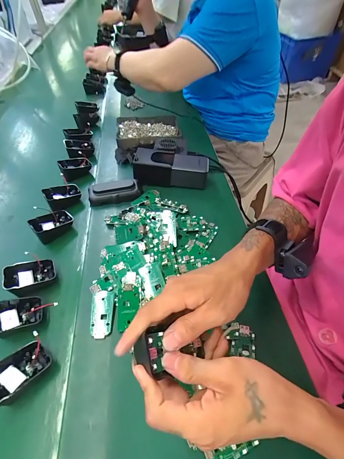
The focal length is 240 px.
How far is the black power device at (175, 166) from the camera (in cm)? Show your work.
Edge pixels: (132, 163), (208, 172)
Physical span: about 16.5 cm
Span in pixels = sqrt((208 - 132)^2 + (172 - 163)^2) = 77 px
Distance = focal length * physical span / span in pixels = 240 * 16.5 / 77 = 51.4 cm
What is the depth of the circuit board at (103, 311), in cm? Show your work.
Edge pixels: (104, 290), (100, 339)
Physical span: about 7.1 cm
Span in pixels = sqrt((104 - 100)^2 + (339 - 290)^2) = 49 px
Distance = focal length * physical span / span in pixels = 240 * 7.1 / 49 = 34.8 cm
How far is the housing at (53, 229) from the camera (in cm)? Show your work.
Edge pixels: (35, 234), (68, 213)
Physical span: about 7.4 cm
Span in pixels = sqrt((68 - 35)^2 + (234 - 213)^2) = 39 px
Distance = focal length * physical span / span in pixels = 240 * 7.4 / 39 = 45.5 cm
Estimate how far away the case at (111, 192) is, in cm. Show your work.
Edge pixels: (88, 195), (141, 188)
Physical span: about 10.9 cm
Span in pixels = sqrt((141 - 88)^2 + (195 - 188)^2) = 53 px
Distance = focal length * physical span / span in pixels = 240 * 10.9 / 53 = 49.4 cm
